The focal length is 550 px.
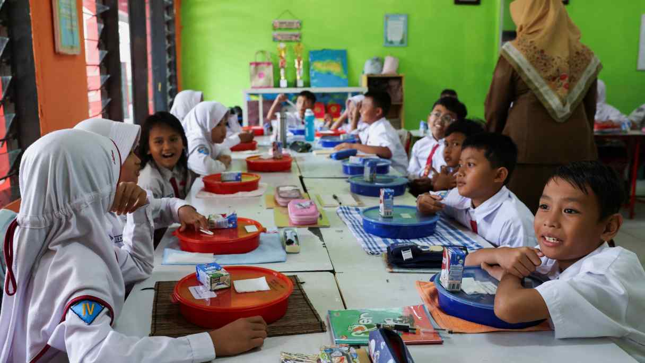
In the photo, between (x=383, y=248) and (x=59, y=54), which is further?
(x=59, y=54)

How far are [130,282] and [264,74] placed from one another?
565 centimetres

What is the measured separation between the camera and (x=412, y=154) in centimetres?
401

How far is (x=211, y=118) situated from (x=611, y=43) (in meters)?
5.73

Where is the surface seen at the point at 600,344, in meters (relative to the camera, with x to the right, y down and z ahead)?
(0.62, 0.36, 1.22)

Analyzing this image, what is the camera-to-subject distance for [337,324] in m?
1.29

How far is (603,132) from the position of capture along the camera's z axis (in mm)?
5410

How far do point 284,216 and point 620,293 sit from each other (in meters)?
1.40

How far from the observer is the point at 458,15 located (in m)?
7.24

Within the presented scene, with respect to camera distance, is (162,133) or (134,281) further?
(162,133)

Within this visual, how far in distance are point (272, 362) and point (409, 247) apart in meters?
0.70

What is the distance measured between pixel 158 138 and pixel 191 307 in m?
1.72

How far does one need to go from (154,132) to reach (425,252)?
1.72m

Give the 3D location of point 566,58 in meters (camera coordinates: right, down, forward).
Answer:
(1.35, -0.68, 3.03)

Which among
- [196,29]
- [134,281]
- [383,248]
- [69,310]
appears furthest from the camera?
[196,29]

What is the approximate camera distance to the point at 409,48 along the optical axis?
7270 mm

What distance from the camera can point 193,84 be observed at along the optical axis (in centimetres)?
711

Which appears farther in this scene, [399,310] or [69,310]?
[399,310]

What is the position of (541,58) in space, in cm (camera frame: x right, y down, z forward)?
(121, -68, 302)

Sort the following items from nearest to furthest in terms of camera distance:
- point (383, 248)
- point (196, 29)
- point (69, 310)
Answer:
point (69, 310)
point (383, 248)
point (196, 29)

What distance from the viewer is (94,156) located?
1.27 m

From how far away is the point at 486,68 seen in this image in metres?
7.40

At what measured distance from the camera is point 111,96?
4152mm
